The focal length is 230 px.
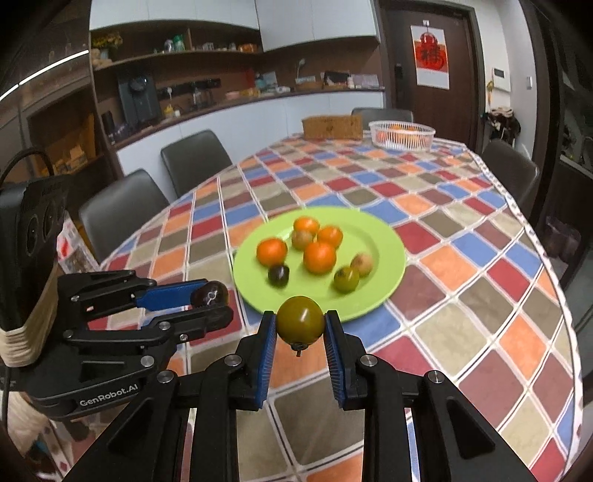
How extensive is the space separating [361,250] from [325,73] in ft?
7.046

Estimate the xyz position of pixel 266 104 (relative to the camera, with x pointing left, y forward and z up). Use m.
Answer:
(0.272, 1.542, 1.225)

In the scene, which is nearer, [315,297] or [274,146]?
[315,297]

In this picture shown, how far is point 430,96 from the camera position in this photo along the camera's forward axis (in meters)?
1.528

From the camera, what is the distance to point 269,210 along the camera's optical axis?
430 millimetres

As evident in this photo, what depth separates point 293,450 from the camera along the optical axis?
133 mm

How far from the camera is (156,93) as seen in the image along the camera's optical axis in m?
1.000

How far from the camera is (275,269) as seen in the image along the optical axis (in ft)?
0.863

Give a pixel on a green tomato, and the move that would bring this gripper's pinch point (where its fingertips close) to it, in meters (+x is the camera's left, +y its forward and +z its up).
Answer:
(300,319), offset (0.001, -0.018, 0.004)

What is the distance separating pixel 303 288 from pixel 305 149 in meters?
0.668

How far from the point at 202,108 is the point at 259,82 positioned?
93.4 cm

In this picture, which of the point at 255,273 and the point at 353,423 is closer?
the point at 353,423

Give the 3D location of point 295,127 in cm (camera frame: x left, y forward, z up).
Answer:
(4.5, 189.4, 119.4)

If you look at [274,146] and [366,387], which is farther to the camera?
[274,146]

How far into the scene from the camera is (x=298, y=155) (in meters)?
0.727

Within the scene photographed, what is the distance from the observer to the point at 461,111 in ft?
4.818

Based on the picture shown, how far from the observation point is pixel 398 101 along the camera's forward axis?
5.634ft

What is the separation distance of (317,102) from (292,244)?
1.894m
